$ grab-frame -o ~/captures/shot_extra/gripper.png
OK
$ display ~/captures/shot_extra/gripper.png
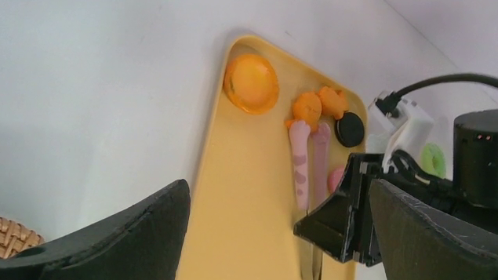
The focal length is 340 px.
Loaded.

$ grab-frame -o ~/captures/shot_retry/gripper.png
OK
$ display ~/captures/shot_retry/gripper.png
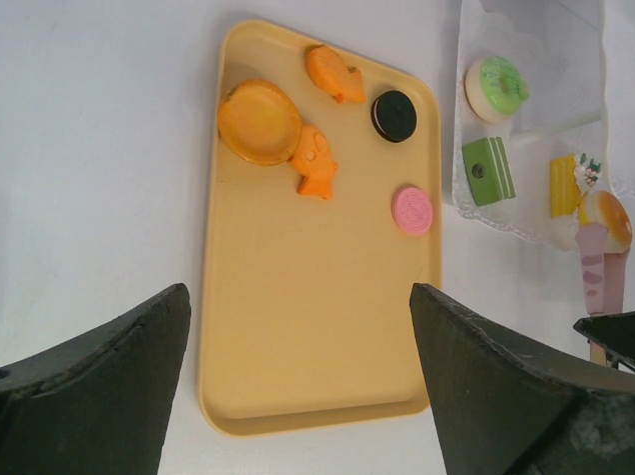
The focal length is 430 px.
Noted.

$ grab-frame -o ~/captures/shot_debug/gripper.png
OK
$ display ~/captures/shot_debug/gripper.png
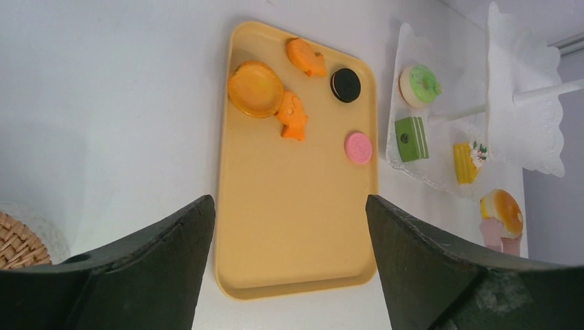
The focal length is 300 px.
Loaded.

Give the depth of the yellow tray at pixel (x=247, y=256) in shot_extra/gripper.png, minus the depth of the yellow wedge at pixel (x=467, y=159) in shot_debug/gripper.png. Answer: -17.1cm.
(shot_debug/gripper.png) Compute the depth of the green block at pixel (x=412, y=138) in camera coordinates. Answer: About 43.9cm.
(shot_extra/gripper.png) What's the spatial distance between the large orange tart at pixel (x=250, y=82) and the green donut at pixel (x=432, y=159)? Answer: About 32.8cm.
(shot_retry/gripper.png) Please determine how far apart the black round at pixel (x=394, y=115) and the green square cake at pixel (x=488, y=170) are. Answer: About 11.6cm.
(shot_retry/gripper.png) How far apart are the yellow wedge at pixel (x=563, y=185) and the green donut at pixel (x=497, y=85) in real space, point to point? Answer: About 16.1cm.
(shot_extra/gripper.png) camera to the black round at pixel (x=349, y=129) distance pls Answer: About 44.5cm.
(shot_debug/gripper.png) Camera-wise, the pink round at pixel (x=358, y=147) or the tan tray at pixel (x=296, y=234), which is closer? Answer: The tan tray.
